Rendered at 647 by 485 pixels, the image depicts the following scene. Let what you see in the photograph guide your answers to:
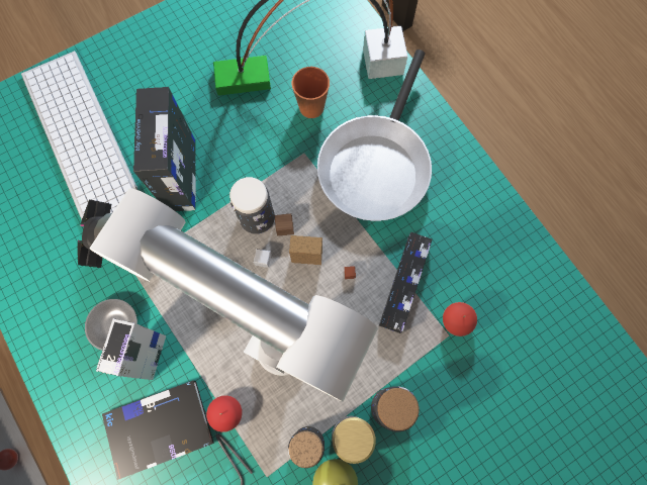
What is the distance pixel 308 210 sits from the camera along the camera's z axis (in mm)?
1145

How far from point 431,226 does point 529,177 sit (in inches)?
45.13

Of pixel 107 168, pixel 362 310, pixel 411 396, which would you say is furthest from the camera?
pixel 107 168

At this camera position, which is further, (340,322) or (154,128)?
(154,128)

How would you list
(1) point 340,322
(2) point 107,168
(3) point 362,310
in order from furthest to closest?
1. (2) point 107,168
2. (3) point 362,310
3. (1) point 340,322

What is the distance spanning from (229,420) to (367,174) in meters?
0.573

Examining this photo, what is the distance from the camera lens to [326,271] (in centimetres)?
110.8

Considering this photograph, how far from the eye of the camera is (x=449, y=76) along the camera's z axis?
2230 millimetres

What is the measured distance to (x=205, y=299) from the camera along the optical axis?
0.575 meters

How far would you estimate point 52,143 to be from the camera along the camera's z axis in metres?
1.178

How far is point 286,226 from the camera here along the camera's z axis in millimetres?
1098

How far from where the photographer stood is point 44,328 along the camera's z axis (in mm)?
1077

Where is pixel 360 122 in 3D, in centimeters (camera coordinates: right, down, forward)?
(8.0, -26.0, 116.4)

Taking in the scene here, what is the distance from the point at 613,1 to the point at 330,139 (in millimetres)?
1906

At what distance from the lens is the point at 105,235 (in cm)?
59.8

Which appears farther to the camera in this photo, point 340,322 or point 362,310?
point 362,310

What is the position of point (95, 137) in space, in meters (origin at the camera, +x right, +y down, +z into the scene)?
(-0.502, -0.230, 1.182)

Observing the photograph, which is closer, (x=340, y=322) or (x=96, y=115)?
(x=340, y=322)

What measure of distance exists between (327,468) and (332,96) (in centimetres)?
78.2

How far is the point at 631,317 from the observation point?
6.376 feet

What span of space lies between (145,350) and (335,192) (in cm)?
49.5

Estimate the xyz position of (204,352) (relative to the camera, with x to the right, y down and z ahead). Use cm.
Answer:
(-23.5, 21.7, 106.2)

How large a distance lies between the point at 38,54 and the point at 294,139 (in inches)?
65.54
